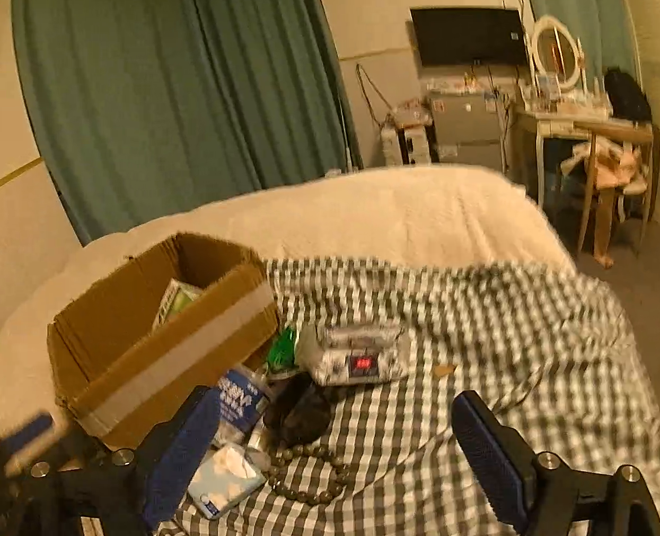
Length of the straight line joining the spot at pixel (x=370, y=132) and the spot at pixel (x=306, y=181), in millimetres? 657 millimetres.
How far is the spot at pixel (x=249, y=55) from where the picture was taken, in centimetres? 202.3 centimetres.
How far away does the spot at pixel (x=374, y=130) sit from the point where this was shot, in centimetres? 214.5 centimetres.
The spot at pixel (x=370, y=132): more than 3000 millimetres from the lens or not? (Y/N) N.
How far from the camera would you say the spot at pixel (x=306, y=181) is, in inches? 99.8 inches.
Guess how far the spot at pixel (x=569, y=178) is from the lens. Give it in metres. 1.318 metres.
